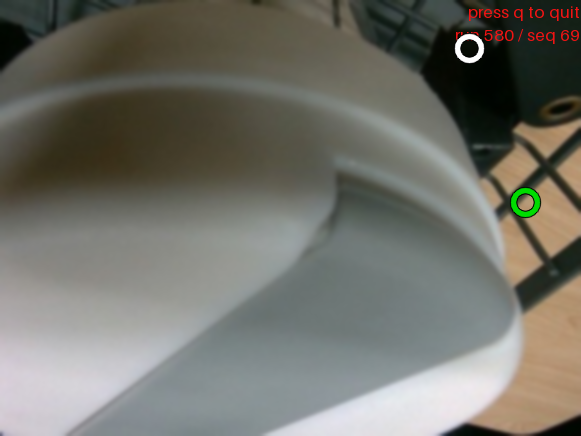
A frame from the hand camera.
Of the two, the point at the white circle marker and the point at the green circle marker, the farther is the point at the green circle marker.
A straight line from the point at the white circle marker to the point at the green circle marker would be 19.5 centimeters long.
